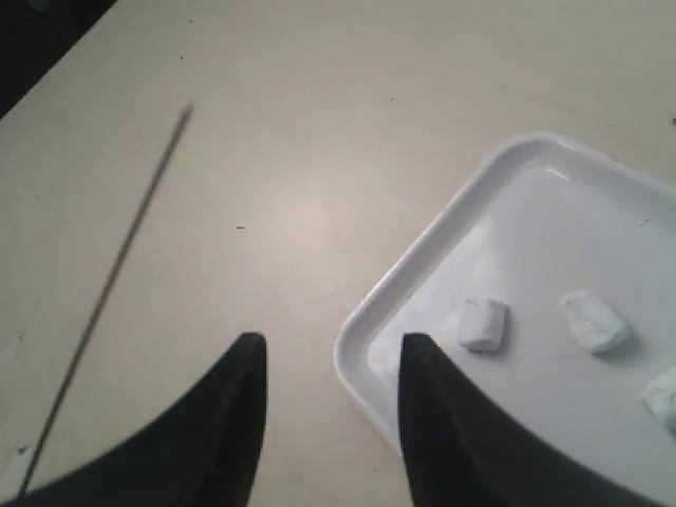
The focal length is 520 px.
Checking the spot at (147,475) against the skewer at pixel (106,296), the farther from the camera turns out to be the skewer at pixel (106,296).
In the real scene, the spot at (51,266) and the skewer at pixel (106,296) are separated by 0.09 metres, point to point.
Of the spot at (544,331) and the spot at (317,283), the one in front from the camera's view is the spot at (544,331).
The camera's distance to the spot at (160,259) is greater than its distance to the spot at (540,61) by 0.09 metres.
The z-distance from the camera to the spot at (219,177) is 0.44 metres.
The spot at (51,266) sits 0.50 metres from the camera.
